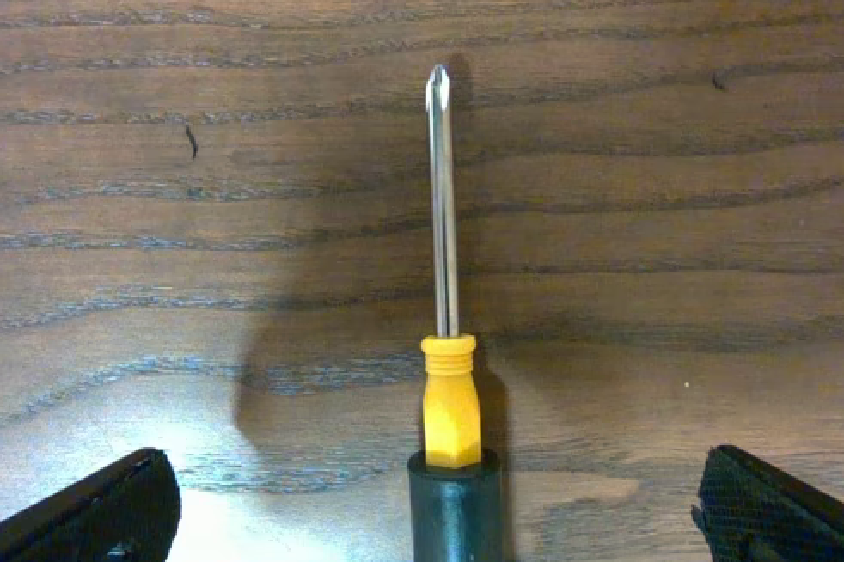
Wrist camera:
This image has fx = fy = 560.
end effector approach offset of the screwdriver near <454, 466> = 9 mm
